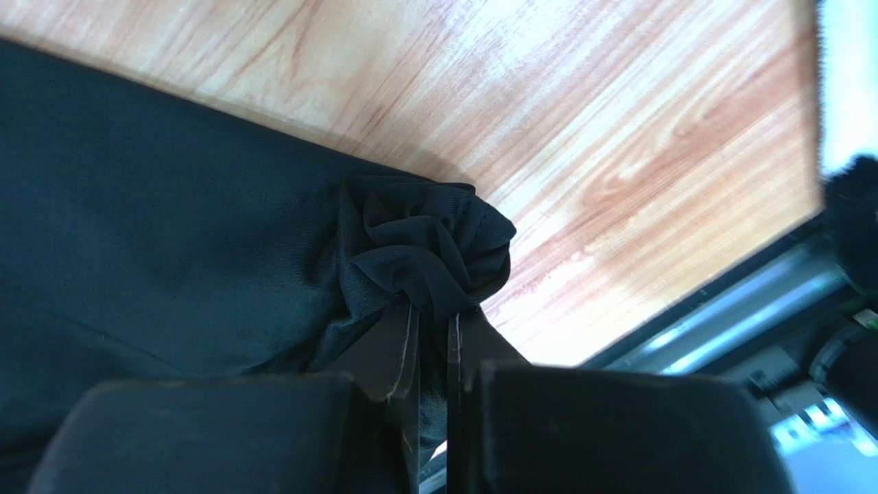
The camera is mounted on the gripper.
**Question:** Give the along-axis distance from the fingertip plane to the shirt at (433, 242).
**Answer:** About 9 millimeters.

